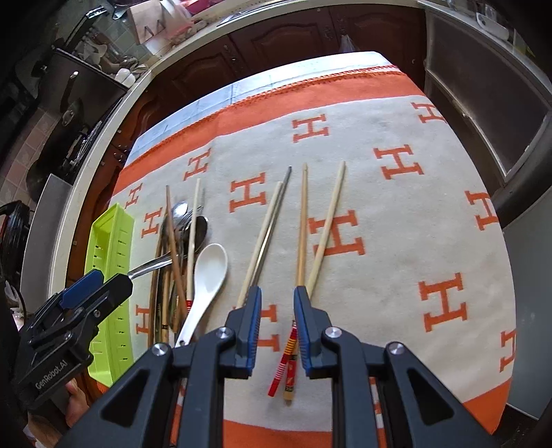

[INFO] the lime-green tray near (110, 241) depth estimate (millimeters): 248
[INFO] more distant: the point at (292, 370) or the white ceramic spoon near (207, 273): white ceramic spoon near (207, 273)
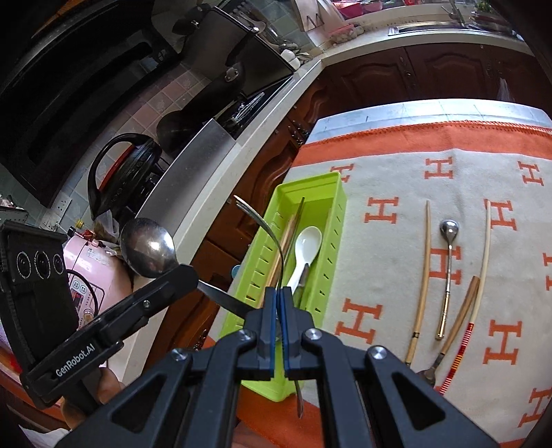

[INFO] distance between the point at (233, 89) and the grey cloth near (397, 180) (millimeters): 590
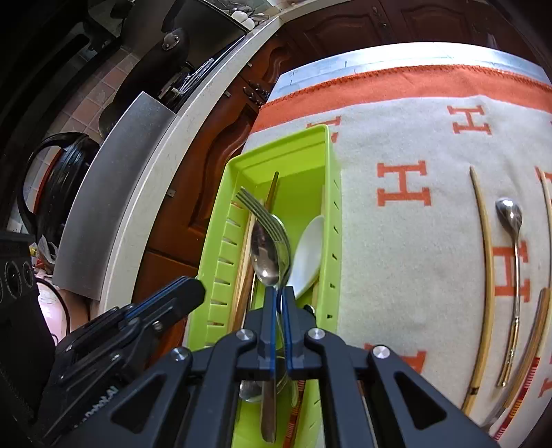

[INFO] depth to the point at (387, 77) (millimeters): 188
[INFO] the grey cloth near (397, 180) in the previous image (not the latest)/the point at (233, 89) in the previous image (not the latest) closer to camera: grey cloth near (397, 180) in the previous image (not the latest)
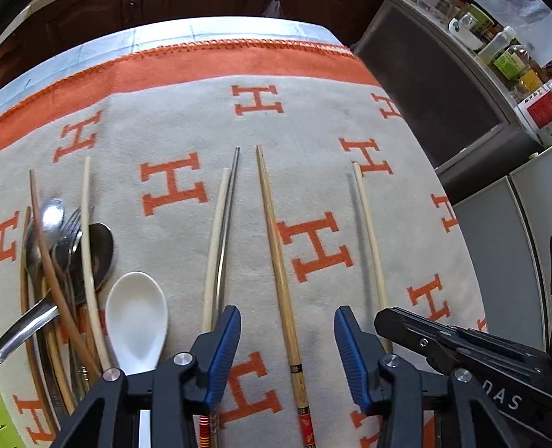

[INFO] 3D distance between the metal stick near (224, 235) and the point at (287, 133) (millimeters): 107
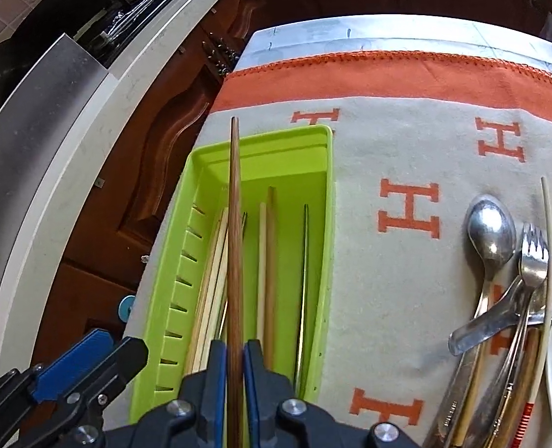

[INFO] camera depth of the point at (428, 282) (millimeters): 173
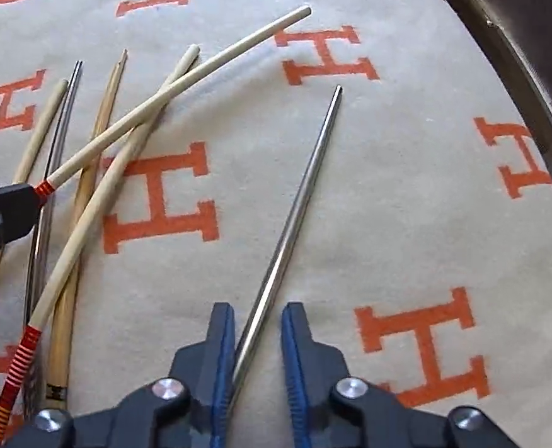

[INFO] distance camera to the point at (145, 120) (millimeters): 153
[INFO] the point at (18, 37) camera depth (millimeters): 186
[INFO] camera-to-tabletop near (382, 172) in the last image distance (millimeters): 153
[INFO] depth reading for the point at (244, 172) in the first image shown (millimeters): 249
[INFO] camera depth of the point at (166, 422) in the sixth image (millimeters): 73
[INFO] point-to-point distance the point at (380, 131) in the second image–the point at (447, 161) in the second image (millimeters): 158
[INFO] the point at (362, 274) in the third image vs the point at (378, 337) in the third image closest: point at (378, 337) in the third image
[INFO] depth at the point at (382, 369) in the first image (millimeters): 62
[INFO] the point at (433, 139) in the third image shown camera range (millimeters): 136
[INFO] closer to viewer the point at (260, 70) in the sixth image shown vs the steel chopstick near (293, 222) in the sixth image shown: steel chopstick near (293, 222) in the sixth image shown
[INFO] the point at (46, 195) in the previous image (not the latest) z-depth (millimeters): 225
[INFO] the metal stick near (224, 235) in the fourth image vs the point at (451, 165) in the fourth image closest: metal stick near (224, 235) in the fourth image
